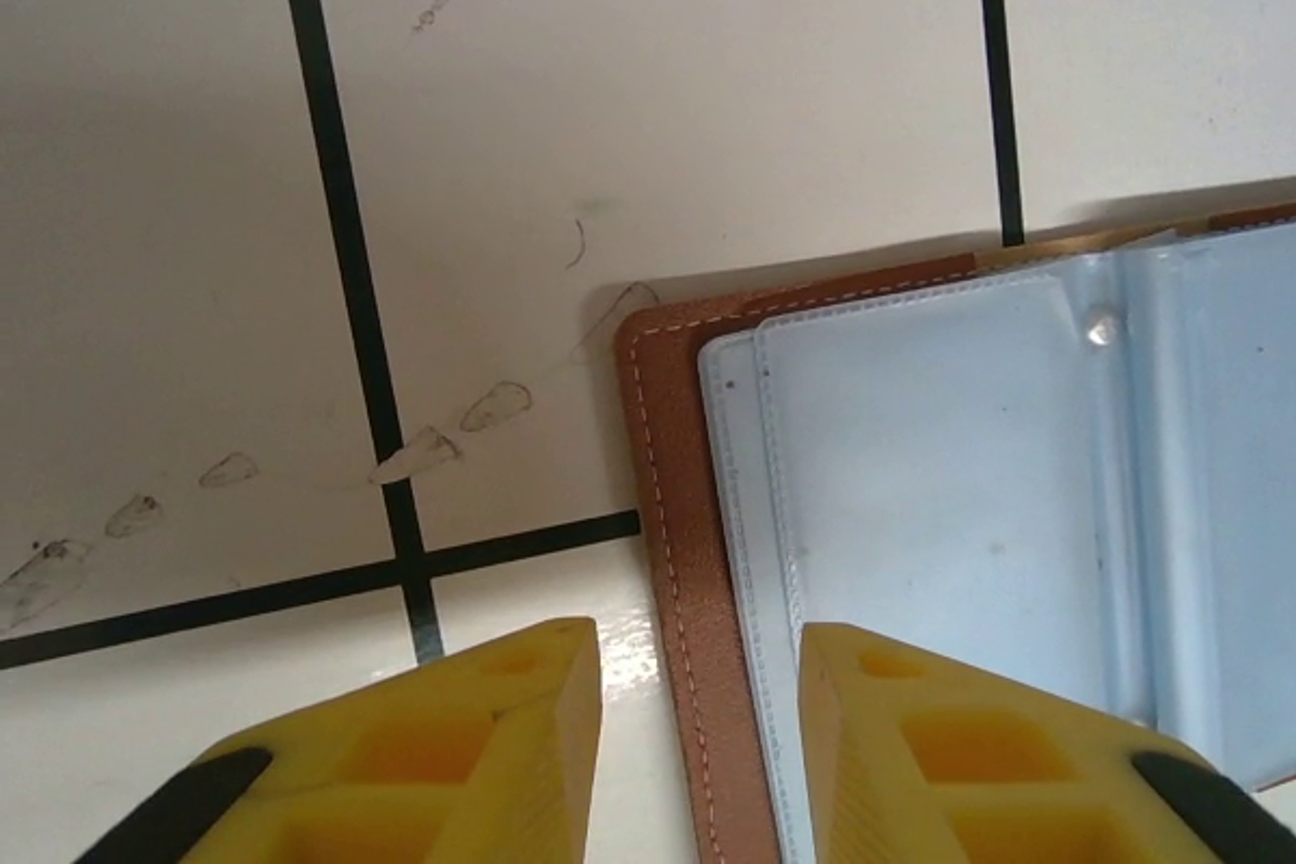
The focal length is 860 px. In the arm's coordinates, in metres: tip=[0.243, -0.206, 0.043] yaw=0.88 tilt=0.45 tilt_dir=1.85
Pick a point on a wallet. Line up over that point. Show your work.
Wallet: pixel (1072, 465)
Spot straight below the gripper: (637, 559)
Error right in the image: about 0.069 m
Error up in the image: about 0.011 m
Image right, in the arm's axes = (cos(yaw), sin(yaw)) = (cos(0.88), sin(0.88)) = (0.637, 0.771)
Image up, in the arm's axes = (-sin(yaw), cos(yaw)) = (-0.771, 0.637)
Move = error right * image right + error up * image up = 0.069 * (0.637, 0.771) + 0.011 * (-0.771, 0.637) = (0.035, 0.060) m
Target = tip + move = (0.243, -0.206) + (0.035, 0.060) = (0.278, -0.146) m
Length of the move = sqrt(0.035^2 + 0.060^2) = 0.069 m
Lined up to begin with (within 0.02 m)? 0.069 >= 0.02, so no
